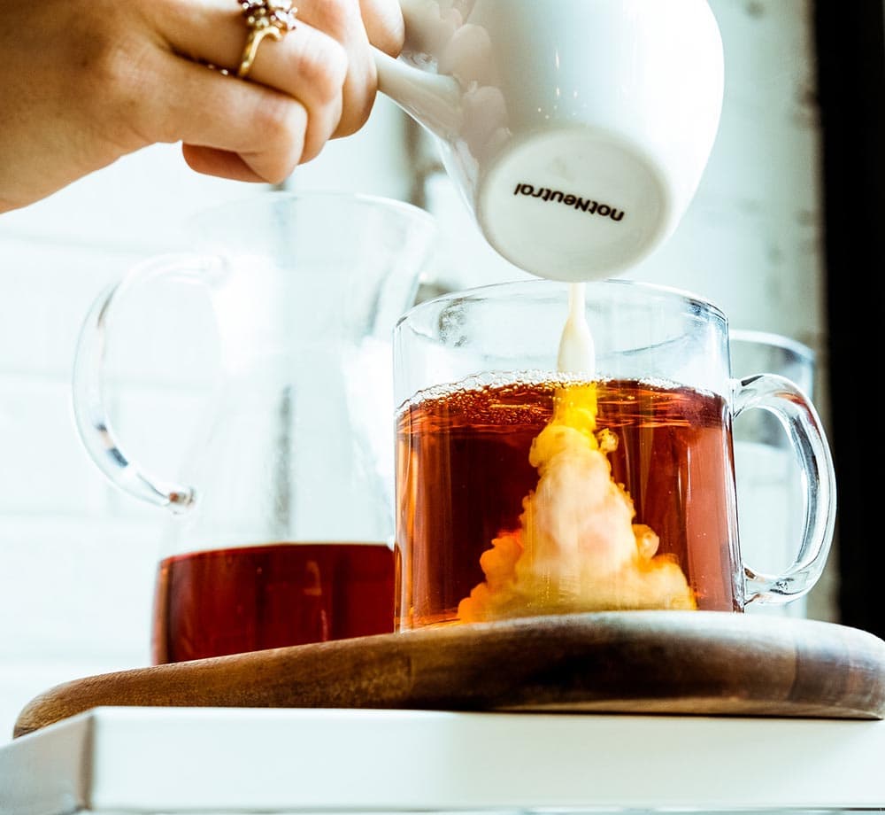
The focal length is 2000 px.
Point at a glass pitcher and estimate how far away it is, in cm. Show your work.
Pixel: (275, 423)
Edge pixels: (243, 649), (307, 196)
Apparent size = √((307 − 243)² + (649 − 196)²) = 457 px
True size ≈ 13.7 cm
Distance = focal length × true size / apparent size = 2000 × 13.7 / 457 = 60.0 cm
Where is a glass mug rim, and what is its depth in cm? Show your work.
Pixel: (559, 293)
Edge pixels: (397, 320), (716, 304)
Apparent size = √((716 − 397)² + (320 − 304)²) = 319 px
True size ≈ 8.0 cm
Distance = focal length × true size / apparent size = 2000 × 8.0 / 319 = 50.2 cm
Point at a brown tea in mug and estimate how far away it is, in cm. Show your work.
Pixel: (564, 501)
Edge pixels: (396, 509), (734, 493)
Apparent size = √((734 − 396)² + (509 − 493)²) = 338 px
True size ≈ 8.2 cm
Distance = focal length × true size / apparent size = 2000 × 8.2 / 338 = 48.5 cm
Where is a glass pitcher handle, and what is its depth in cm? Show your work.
Pixel: (95, 384)
Edge pixels: (118, 486), (134, 267)
Apparent size = √((134 − 118)² + (486 − 267)²) = 220 px
True size ≈ 6.5 cm
Distance = focal length × true size / apparent size = 2000 × 6.5 / 220 = 59.1 cm
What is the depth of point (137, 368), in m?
0.79
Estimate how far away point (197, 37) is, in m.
0.48
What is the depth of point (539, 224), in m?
0.49
